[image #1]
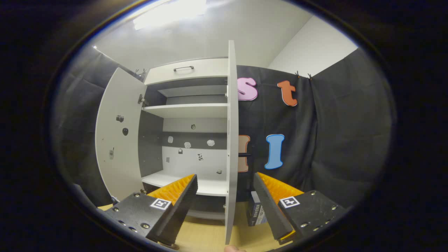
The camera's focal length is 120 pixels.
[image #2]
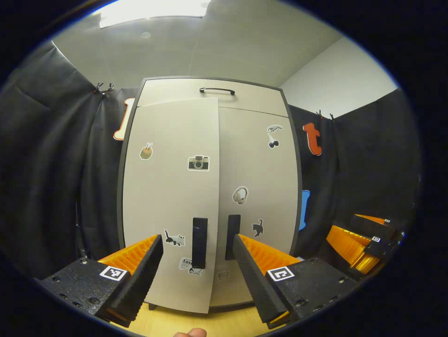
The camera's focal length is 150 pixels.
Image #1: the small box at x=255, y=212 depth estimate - 43 centimetres
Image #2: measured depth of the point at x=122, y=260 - 7 centimetres
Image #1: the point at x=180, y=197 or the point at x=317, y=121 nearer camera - The point at x=180, y=197
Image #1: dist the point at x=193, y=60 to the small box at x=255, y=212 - 100 centimetres
